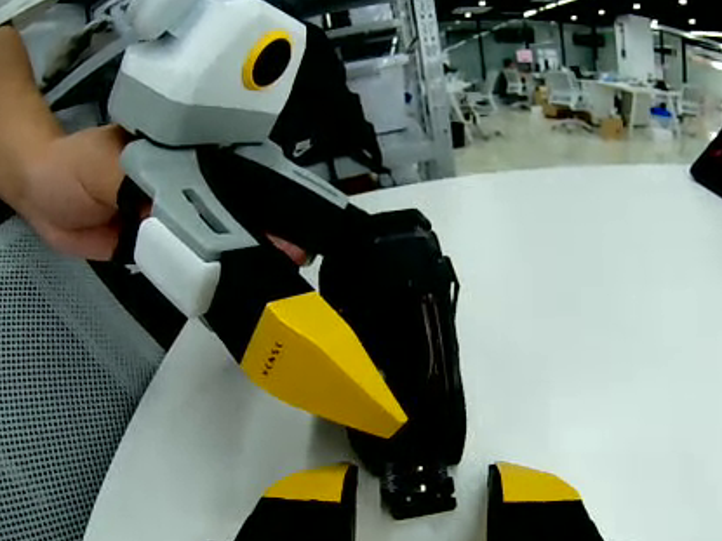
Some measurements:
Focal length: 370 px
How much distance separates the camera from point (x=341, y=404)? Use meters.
I'd estimate 0.100 meters.
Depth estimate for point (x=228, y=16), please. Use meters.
The camera is 0.102 meters from point (x=228, y=16).
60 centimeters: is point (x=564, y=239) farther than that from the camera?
No.
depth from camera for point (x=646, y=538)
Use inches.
It's roughly 2.9 inches from the lens.
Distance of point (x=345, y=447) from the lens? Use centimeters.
15.4 centimeters, roughly.
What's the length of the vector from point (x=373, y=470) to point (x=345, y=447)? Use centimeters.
Around 2.3 centimeters.
